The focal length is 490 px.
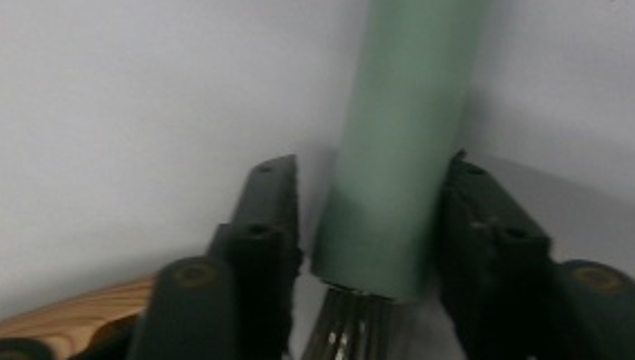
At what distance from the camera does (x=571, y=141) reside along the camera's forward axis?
0.109 metres

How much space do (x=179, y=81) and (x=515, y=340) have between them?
0.314ft

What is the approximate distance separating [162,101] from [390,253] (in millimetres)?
73

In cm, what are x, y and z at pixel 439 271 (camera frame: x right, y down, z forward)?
(2.2, 1.7, 8.8)

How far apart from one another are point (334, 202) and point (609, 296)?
45 millimetres

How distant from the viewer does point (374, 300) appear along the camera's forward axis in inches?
3.63

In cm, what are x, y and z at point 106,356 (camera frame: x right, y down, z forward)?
(-2.8, 2.4, 6.5)

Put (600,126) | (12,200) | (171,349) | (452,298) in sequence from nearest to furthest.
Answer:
(171,349) → (452,298) → (600,126) → (12,200)

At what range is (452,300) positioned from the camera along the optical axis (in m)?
0.081

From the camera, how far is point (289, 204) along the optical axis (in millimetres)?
85

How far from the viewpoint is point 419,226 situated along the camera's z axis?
0.086 m

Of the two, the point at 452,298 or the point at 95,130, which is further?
the point at 95,130

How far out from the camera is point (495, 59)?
4.42 inches

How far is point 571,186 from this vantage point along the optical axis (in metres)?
0.108

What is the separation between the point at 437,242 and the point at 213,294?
0.043 m

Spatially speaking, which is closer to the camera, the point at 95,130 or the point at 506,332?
the point at 506,332

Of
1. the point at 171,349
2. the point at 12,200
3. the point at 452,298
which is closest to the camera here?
the point at 171,349

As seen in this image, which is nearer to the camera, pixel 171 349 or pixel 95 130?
pixel 171 349

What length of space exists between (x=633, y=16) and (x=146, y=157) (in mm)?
120

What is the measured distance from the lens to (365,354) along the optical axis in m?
0.092

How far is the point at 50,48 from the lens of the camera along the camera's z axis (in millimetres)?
129

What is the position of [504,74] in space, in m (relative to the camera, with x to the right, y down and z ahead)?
(0.043, -0.024, 0.112)
